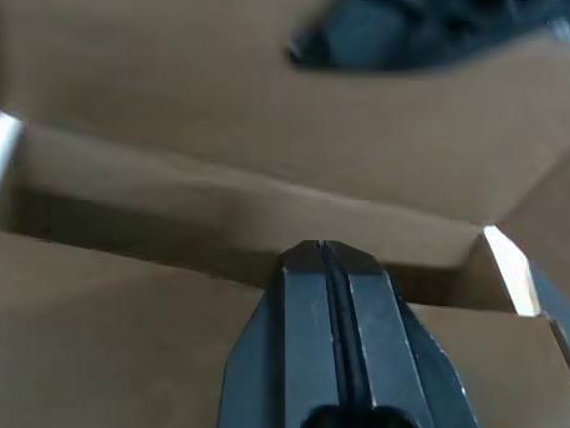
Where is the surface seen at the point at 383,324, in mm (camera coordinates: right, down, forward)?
(13, 15, 65)

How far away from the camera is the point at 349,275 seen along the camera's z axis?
0.075 meters

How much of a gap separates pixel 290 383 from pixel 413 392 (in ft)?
0.048

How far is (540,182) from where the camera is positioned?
0.197 meters

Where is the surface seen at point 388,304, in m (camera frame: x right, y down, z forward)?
(0.015, 0.013, 0.068)

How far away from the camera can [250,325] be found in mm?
70

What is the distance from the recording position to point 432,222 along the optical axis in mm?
207

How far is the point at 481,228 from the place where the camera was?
0.212 metres

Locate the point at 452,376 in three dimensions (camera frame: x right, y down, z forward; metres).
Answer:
(0.022, 0.021, 0.063)

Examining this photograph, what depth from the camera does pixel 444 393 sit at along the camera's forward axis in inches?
2.35

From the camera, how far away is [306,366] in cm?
6.0

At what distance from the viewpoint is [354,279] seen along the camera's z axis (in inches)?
2.89

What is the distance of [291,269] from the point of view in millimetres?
77

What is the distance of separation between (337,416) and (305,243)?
4.0 cm
